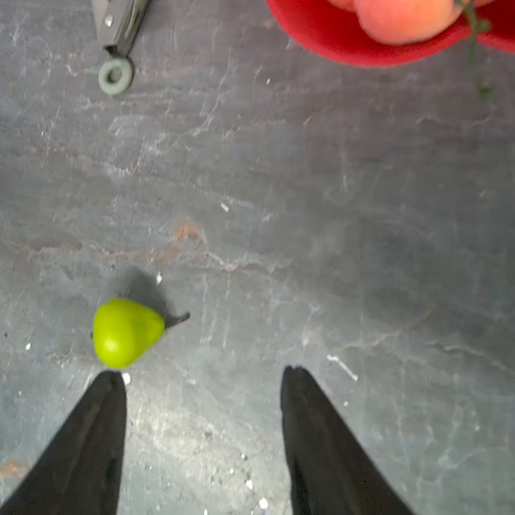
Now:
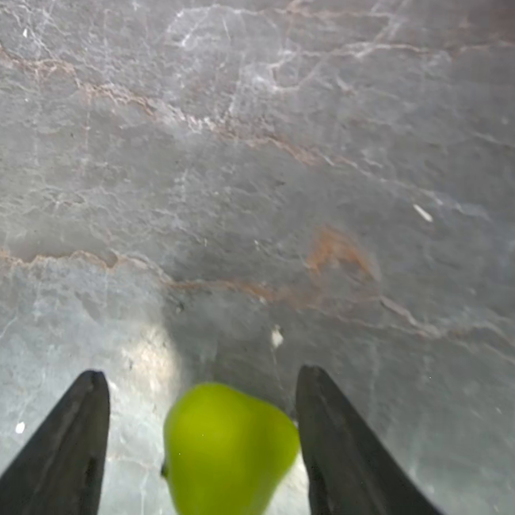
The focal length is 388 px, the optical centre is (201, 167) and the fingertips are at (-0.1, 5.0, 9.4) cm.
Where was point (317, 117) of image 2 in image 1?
[177, 164]
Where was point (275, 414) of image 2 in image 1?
[152, 312]
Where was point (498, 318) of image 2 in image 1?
[260, 256]
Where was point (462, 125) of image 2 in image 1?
[240, 163]
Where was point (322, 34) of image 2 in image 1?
[178, 125]
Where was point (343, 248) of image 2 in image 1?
[189, 228]
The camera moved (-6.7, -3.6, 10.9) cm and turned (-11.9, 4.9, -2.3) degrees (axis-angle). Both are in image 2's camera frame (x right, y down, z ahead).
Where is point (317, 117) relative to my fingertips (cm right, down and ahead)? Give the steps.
Same point in image 1: (177, 164)
Lens distortion: small
Without the rotation = (177, 164) rotated by (11.9, -4.9, 2.3) degrees = (144, 80)
Parallax in x = 144 - 317 = -173 px
Pixels from centre = 144 - 201 = -57 px
Depth = (focal length · move right - pixels from centre · move ahead) / parallax = (388 · (-6.7) - (-57) · 10.9) / (-173) = (-2599.6 - (-621.3)) / (-173) = -1978.3 / (-173) = 11.4 cm
Right of the camera = (x - centre x) · depth / focal length = (317 - 201) · 11.4 / 388 = 3.4 cm
Down from the camera = (y - centre y) · depth / focal length = (117 - 167) · 11.4 / 388 = -1.5 cm
Offset = (right, down, depth) - fingertips = (3.4, -1.5, 11.4) - (-0.1, 5.0, 9.4) = (3.5, -6.5, 2.0) cm
Between the fingers? no
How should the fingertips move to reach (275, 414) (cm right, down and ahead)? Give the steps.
Same point in image 1: (152, 312)
Lens distortion: small
Without the rotation = (152, 312) rotated by (11.9, -4.9, 2.3) degrees = (117, 224)
Parallax in y = 224 - 414 = -190 px
Pixels from centre = 224 - 167 = 57 px
Depth = (focal length · move down - pixels from centre · move ahead) / parallax = (388 · (-3.6) - 57 · 10.9) / (-190) = (-1396.8 - 621.3) / (-190) = -2018.1 / (-190) = 10.6 cm
Right of the camera ≈ 2.0 cm
Down from the camera ≈ 6.3 cm
Offset = (right, down, depth) - fingertips = (2.0, 6.3, 10.6) - (-0.1, 5.0, 9.4) = (2.1, 1.3, 1.2) cm
Between the fingers? maybe
